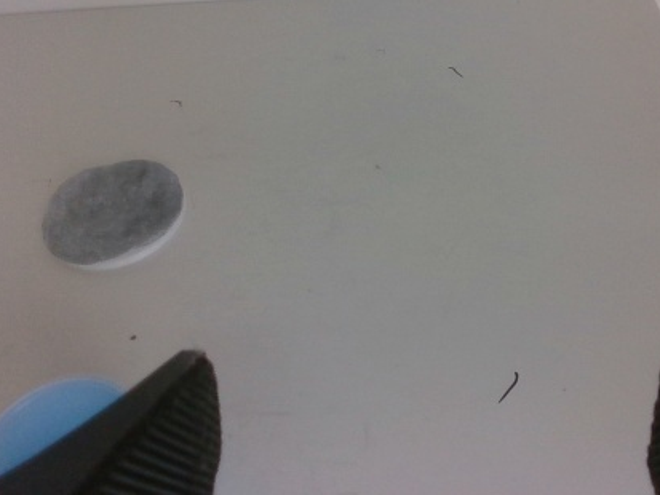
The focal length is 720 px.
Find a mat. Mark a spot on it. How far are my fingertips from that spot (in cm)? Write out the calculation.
Where the fingertips would meet: at (433, 406), depth ~ 11.9 cm
Mat: at (114, 211), depth ~ 46.3 cm
Forward = object depth - fingertip depth = 46.3 - 11.9 = 34.4 cm
Right of the fingertips ~ -18.3 cm
Down from the fingertips ~ -3.2 cm
Distance = sqrt(forward**2 + right**2 + down**2) = sqrt(34.4**2 + (-18.3)**2 + (-3.2)**2) = 39.1 cm
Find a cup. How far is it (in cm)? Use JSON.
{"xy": [42, 428], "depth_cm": 29.7}
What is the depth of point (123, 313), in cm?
41.5
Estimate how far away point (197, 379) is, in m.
0.105
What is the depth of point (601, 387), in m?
0.359
